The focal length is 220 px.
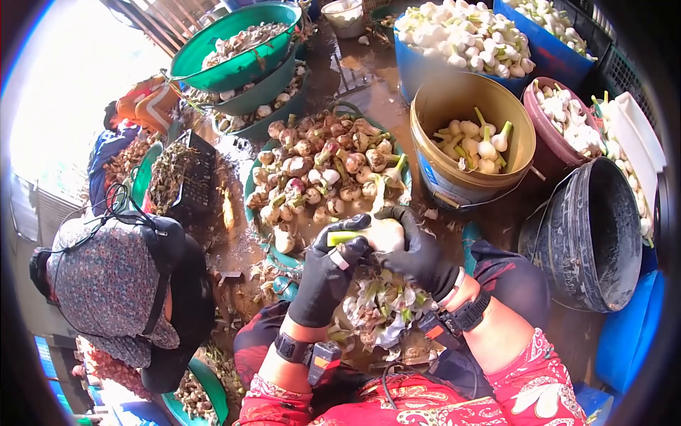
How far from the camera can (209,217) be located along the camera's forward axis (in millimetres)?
932

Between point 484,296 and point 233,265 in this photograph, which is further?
point 233,265

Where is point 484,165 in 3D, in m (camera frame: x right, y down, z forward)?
(0.394, -0.153, 0.490)

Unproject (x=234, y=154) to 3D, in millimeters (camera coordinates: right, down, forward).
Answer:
(-547, -349, 1001)

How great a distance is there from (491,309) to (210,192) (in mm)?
1163

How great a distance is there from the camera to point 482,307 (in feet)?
0.71

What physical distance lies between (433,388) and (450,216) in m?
0.55

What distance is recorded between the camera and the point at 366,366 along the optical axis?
0.62 meters

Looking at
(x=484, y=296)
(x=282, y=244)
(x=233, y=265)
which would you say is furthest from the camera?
(x=233, y=265)

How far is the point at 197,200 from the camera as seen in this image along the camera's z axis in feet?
2.80

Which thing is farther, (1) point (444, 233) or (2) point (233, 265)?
(2) point (233, 265)

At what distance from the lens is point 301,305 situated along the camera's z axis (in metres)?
0.26

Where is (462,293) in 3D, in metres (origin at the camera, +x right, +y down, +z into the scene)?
(0.151, 0.089, 0.231)

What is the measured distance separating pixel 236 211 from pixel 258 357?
743mm

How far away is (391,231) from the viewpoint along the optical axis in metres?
0.28

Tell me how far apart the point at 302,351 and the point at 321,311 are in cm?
6.5

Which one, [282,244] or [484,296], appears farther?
[282,244]

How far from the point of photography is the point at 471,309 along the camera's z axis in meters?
0.22

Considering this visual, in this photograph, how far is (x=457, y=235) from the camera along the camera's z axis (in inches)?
25.48

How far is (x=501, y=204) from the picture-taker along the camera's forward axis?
612mm

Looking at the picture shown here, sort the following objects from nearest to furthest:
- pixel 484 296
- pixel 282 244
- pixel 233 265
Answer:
pixel 484 296 → pixel 282 244 → pixel 233 265

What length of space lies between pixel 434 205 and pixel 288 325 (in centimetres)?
60.2

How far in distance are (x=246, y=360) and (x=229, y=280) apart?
0.61 meters
